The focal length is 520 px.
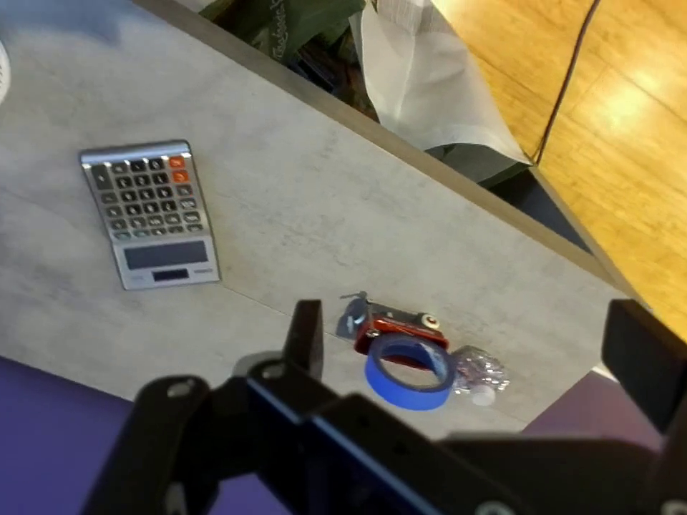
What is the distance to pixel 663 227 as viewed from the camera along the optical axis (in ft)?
4.66

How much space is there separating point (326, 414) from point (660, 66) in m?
1.41

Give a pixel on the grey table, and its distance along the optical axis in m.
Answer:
(304, 221), 0.543 m

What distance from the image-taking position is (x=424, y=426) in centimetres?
70.1

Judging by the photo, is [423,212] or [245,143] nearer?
[245,143]

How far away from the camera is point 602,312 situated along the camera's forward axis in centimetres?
60.1

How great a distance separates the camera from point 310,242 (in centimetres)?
55.6

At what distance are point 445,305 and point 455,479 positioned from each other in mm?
532

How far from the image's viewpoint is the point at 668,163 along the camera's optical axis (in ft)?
4.33

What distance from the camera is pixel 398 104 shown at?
93.6 centimetres

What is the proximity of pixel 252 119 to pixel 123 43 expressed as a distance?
120 mm

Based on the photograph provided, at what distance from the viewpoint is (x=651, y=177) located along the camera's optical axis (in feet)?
4.41

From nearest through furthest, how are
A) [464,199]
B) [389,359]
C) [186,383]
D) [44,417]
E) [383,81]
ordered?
[186,383] < [464,199] < [389,359] < [44,417] < [383,81]

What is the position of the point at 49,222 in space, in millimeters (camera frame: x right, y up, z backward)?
(-297, 35, -543)

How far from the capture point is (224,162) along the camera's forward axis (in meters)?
0.51

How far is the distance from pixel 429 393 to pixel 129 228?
33.7 cm

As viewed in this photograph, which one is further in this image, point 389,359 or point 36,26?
point 389,359

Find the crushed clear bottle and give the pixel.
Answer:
(478, 369)

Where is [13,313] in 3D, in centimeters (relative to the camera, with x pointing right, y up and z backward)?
(-37.1, -6.3, -60.7)
